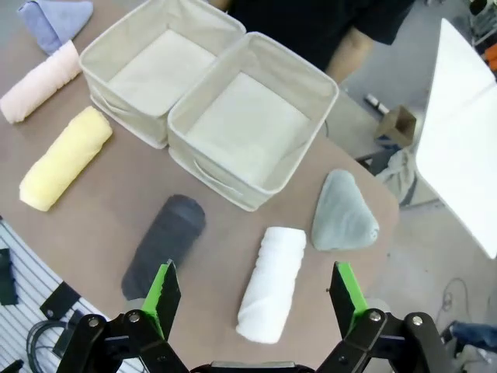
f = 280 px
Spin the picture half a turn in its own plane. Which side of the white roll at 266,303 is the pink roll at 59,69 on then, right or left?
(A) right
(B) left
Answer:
A
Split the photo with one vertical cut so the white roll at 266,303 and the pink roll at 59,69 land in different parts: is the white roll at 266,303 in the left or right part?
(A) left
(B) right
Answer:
B
